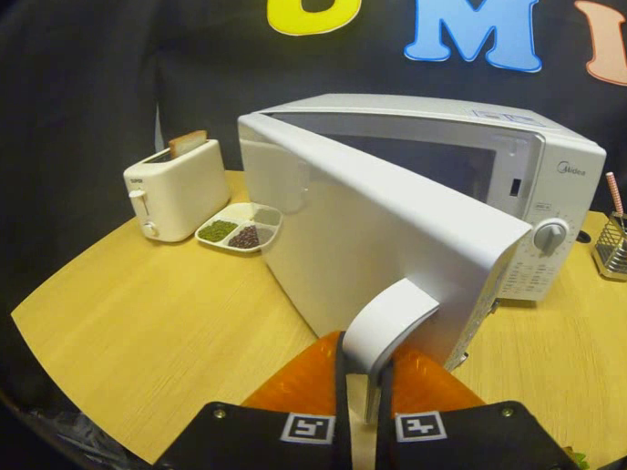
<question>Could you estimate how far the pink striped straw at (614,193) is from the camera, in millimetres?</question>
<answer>Roughly 298 millimetres from the viewpoint.</answer>
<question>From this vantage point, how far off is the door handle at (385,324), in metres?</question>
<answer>Roughly 0.110 metres.</answer>
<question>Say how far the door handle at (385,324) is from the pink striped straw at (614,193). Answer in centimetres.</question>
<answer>Looks like 51.4 centimetres.</answer>
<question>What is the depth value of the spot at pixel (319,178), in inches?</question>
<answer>Its depth is about 6.7 inches.</answer>
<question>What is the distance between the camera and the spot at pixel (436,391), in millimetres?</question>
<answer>The spot at pixel (436,391) sits about 85 millimetres away.</answer>
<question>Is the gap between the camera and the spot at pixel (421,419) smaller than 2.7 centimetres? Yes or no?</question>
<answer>no</answer>
